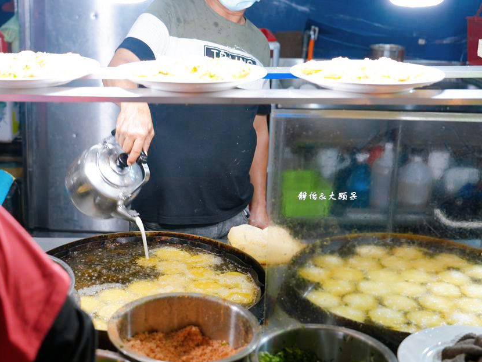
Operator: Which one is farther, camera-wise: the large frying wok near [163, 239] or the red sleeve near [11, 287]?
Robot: large frying wok
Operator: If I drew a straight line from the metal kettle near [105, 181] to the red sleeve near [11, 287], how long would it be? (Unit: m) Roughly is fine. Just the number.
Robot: 0.7
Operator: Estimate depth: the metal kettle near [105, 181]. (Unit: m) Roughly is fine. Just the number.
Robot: 1.9
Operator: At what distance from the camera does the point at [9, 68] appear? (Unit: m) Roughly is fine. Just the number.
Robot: 1.7
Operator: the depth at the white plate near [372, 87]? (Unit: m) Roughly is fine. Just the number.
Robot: 1.6
